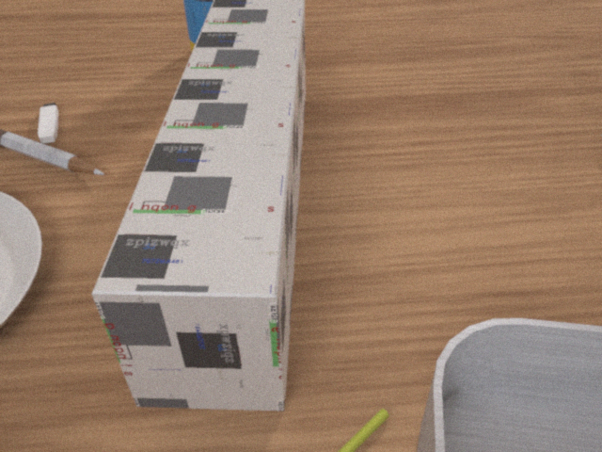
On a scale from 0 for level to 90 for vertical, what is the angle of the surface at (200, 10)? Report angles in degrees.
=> 90 degrees
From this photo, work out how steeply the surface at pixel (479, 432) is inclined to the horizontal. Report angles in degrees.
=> 0 degrees
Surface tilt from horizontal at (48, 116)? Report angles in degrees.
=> 0 degrees
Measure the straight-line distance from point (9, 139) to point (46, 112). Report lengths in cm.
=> 3.9 centimetres
